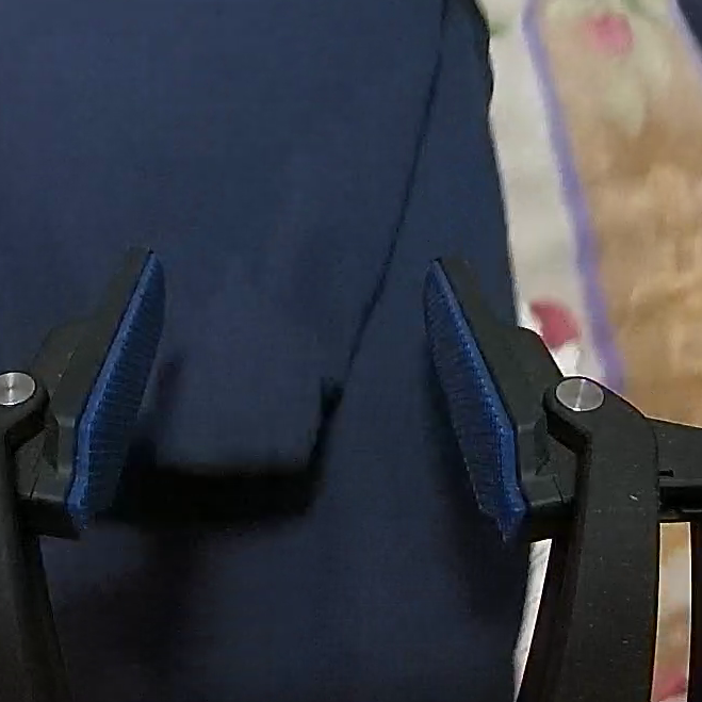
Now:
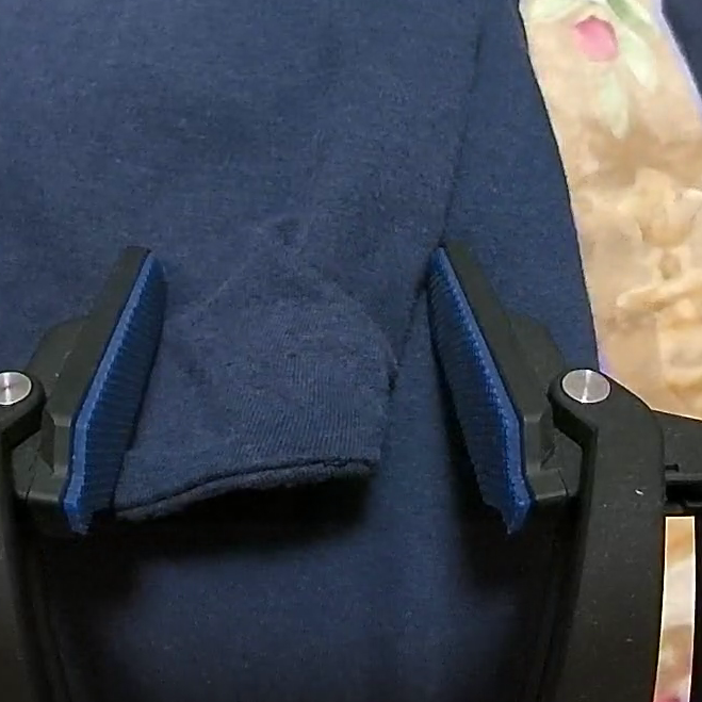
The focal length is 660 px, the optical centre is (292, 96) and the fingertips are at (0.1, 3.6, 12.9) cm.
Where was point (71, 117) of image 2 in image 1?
[87, 160]
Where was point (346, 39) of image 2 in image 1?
[317, 85]
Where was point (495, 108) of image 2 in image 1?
[445, 144]
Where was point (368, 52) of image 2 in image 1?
[334, 97]
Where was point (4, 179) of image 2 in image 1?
[35, 219]
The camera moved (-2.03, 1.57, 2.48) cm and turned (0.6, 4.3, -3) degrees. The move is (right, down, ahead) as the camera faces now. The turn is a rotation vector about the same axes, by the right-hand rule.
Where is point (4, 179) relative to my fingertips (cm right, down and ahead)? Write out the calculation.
Match in image 1: (35, 219)
Lens distortion: too large to triangulate
Estimated depth ≈ 13.5 cm
Right of the camera ≈ -6.3 cm
Down from the camera ≈ 1.8 cm
From the fingertips = (right, down, depth) - fingertips = (-6.3, 1.8, 13.5) - (0.1, 3.6, 12.9) = (-6.4, -1.8, 0.6) cm
Between the fingers? no
